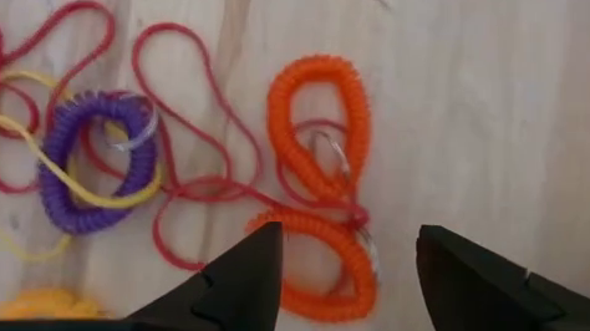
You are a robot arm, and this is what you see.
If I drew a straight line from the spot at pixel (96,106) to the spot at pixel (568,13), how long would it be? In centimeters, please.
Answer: Estimated: 19.2 centimeters.
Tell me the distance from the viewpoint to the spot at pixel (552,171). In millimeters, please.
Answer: Somewhere near 163 millimeters.
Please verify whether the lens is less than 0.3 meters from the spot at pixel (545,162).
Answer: yes
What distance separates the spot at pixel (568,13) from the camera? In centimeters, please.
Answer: Around 16.4 centimeters.
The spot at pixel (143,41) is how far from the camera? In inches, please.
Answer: Roughly 6.2 inches.
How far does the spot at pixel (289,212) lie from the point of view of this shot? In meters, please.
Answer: Around 0.153 meters.
